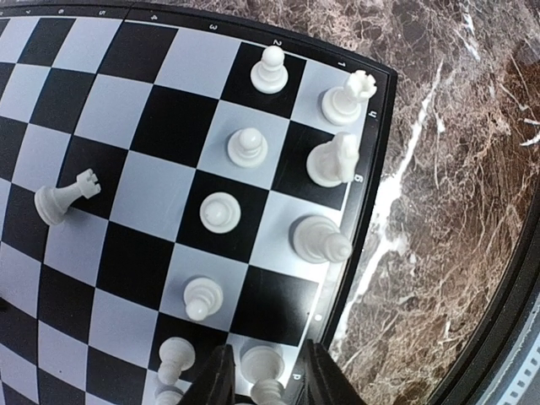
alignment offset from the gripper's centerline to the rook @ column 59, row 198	8.7 centimetres to the left and 4.8 centimetres up
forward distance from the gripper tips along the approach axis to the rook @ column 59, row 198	2.9 centimetres
